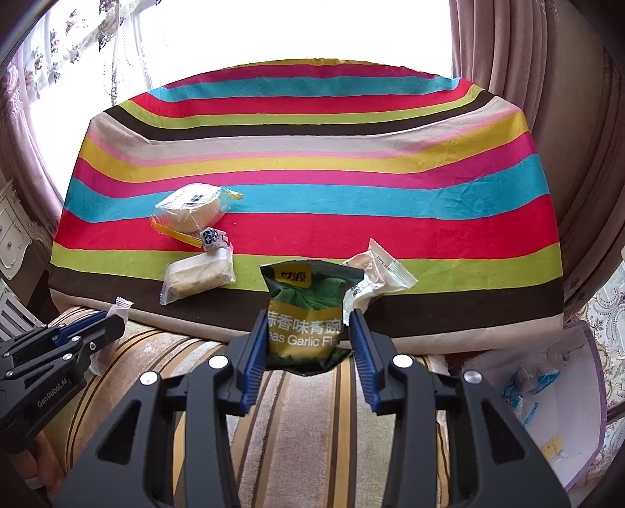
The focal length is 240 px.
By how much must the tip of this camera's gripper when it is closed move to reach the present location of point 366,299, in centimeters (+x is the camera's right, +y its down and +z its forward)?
(4.5, -0.1, 6.6)

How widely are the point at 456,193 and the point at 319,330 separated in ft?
1.024

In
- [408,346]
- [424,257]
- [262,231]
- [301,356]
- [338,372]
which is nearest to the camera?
[301,356]

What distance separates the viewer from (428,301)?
0.206 m

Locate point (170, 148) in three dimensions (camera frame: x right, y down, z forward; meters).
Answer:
(-0.308, -0.237, 0.419)

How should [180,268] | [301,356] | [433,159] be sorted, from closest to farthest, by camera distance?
[301,356] < [180,268] < [433,159]

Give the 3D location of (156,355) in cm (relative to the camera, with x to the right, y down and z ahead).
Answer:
(-12.0, 7.6, 14.7)

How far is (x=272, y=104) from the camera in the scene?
0.480 metres

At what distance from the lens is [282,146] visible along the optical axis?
0.413 metres

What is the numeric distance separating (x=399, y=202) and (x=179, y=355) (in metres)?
0.302

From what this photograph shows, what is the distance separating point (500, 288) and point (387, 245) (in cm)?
14.4

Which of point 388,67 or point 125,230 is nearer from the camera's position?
point 125,230

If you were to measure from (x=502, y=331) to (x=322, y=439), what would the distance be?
0.200m

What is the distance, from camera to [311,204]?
30.0cm

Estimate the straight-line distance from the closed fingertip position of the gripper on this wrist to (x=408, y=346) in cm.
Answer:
10.2

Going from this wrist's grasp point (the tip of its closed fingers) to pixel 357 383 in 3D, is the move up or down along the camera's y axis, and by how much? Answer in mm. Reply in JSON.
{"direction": "down", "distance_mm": 49}

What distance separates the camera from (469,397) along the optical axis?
0.054 metres

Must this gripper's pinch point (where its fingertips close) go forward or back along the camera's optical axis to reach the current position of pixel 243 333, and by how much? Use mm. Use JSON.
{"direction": "forward", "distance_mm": 62}

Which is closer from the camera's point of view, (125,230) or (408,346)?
(408,346)

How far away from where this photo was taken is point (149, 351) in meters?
0.150

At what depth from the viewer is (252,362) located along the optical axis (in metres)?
0.080

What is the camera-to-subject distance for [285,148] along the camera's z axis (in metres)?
0.408

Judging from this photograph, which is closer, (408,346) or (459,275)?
(408,346)

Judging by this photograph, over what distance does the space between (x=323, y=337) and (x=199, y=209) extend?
21.2 cm

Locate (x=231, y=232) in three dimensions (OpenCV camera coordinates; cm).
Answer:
(-9.5, -2.9, 27.3)

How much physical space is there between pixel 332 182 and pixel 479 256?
22.1cm

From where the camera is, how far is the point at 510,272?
21.8 cm
